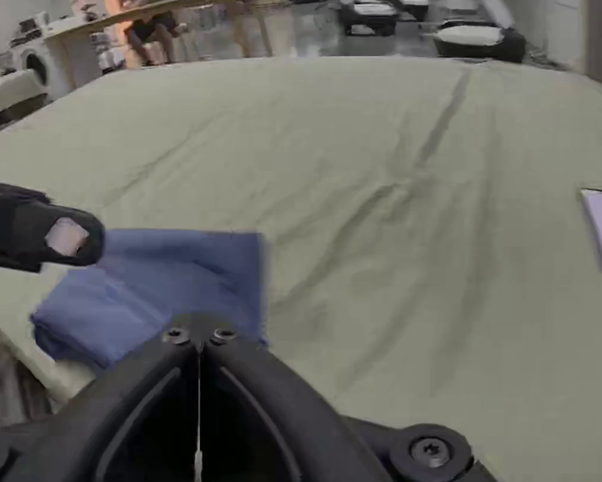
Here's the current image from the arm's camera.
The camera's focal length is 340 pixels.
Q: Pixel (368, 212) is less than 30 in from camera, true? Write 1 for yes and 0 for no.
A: 1
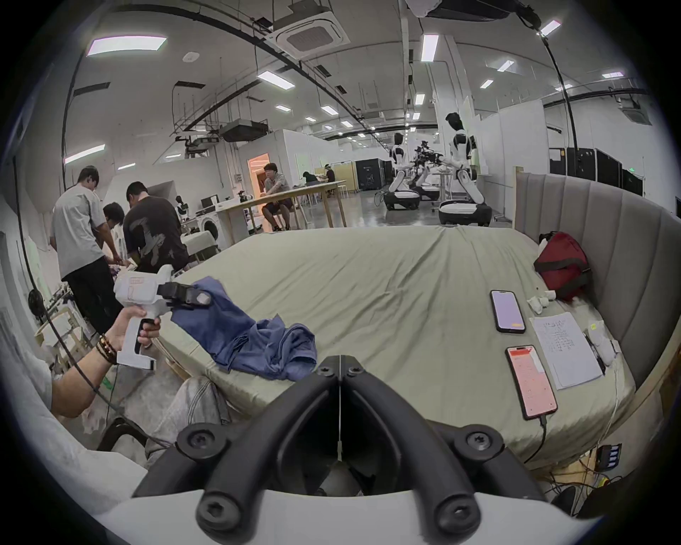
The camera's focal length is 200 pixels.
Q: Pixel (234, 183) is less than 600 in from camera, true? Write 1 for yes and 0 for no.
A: 1
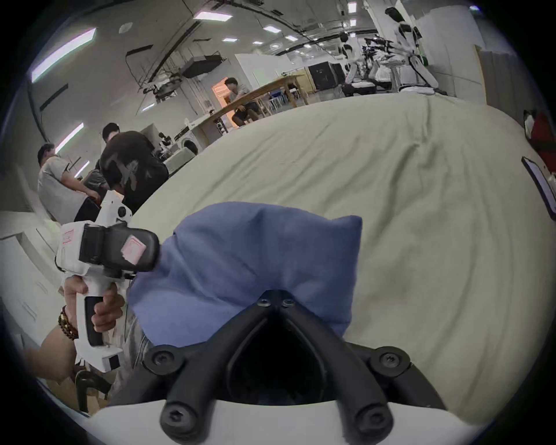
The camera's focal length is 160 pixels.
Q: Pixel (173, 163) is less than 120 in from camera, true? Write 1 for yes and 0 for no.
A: 1
